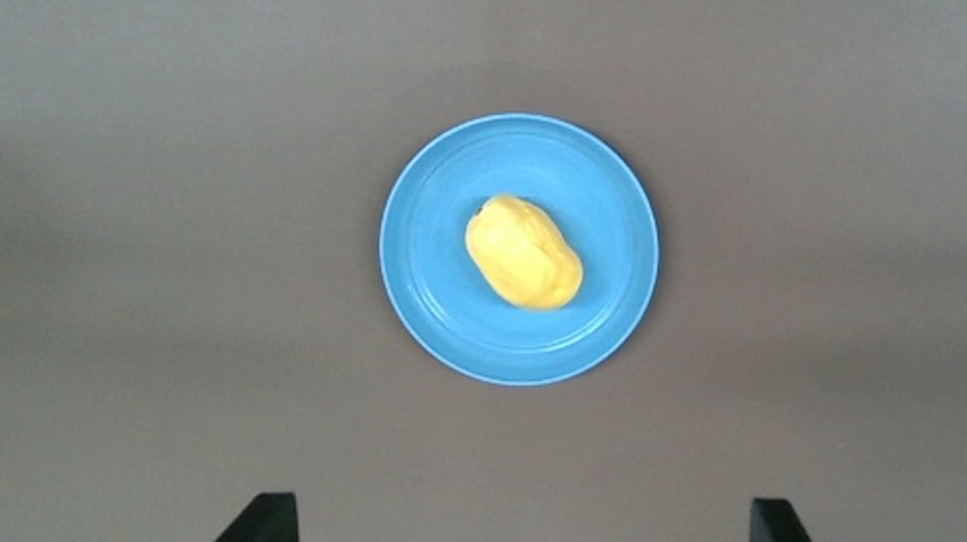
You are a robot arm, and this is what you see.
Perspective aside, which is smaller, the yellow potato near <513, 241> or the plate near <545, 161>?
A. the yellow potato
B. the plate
A. the yellow potato
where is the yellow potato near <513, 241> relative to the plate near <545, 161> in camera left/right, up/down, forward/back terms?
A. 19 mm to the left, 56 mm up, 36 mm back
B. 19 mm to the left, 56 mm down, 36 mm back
B. 19 mm to the left, 56 mm down, 36 mm back
